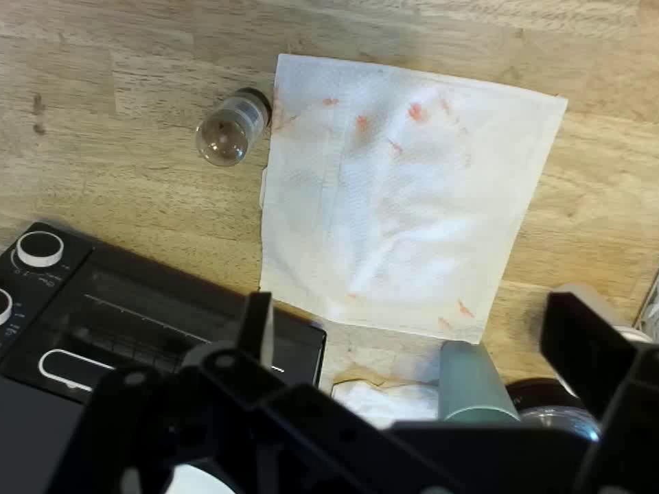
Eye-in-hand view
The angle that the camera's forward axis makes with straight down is 30°.
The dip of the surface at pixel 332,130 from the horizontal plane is 1°.
